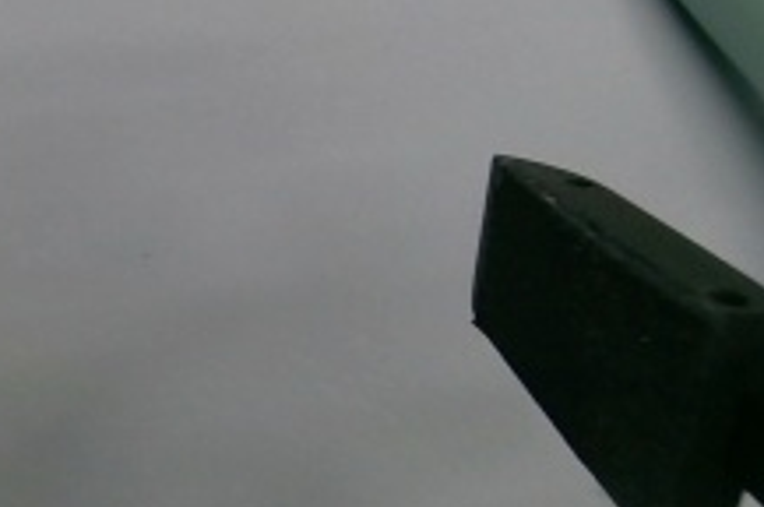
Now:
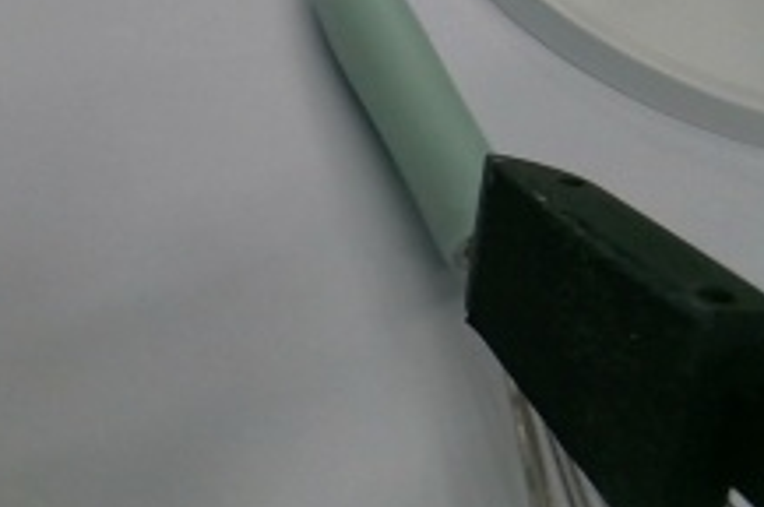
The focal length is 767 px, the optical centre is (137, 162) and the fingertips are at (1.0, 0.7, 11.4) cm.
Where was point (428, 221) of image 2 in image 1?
out of view
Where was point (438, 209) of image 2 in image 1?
out of view
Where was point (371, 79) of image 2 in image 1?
[729, 7]
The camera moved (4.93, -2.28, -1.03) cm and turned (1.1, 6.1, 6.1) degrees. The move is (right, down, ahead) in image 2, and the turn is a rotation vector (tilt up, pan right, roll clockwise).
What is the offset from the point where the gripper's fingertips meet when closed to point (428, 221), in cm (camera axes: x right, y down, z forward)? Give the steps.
Match in image 1: out of view, so can't triangulate
Depth ~ 18.1 cm
Right of the camera = (x - centre x) * depth / focal length = (428 - 137) * 18.1 / 767 = 6.9 cm
Down from the camera = (y - centre y) * depth / focal length = (221 - 162) * 18.1 / 767 = 1.4 cm
Offset = (right, down, depth) - fingertips = (6.9, 1.4, 18.1) - (1.0, 0.7, 11.4) = (5.9, 0.7, 6.7) cm
Between the fingers? no
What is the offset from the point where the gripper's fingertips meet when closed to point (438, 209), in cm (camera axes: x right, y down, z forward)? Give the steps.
Match in image 1: out of view, so can't triangulate
Depth ~ 17.7 cm
Right of the camera = (x - centre x) * depth / focal length = (438 - 137) * 17.7 / 767 = 6.9 cm
Down from the camera = (y - centre y) * depth / focal length = (209 - 162) * 17.7 / 767 = 1.1 cm
Offset = (right, down, depth) - fingertips = (6.9, 1.1, 17.7) - (1.0, 0.7, 11.4) = (5.9, 0.4, 6.3) cm
Between the fingers? no
